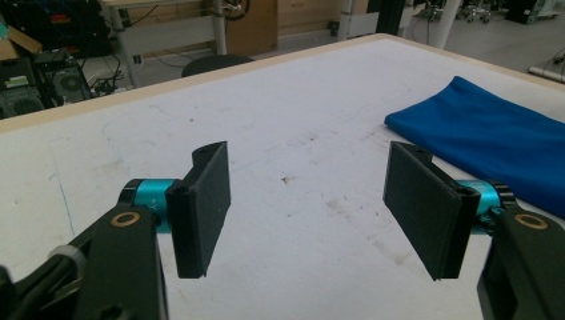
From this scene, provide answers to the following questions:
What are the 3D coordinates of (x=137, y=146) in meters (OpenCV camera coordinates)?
(-0.157, -0.015, 0.313)

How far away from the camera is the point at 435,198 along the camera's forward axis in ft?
0.264

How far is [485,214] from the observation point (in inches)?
3.05

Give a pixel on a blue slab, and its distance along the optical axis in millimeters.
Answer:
[495,142], 329 millimeters

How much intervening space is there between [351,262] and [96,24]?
2.697 metres

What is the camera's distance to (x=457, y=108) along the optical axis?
38.4 centimetres

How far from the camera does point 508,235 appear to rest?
6.4 centimetres

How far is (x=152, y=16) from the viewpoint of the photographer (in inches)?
81.16

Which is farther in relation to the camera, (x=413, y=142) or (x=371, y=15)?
(x=371, y=15)

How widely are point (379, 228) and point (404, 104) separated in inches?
9.34

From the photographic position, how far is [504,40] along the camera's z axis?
2.961 meters

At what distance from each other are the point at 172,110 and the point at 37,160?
0.151m

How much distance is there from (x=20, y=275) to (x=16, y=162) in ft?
0.491

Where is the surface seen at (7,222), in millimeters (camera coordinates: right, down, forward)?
(-220, 49, 230)

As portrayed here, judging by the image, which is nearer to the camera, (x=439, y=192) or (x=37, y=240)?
(x=439, y=192)

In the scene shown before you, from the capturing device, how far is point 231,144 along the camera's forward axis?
0.321 m

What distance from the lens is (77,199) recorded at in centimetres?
25.0

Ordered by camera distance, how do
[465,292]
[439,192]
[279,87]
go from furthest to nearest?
[279,87], [465,292], [439,192]
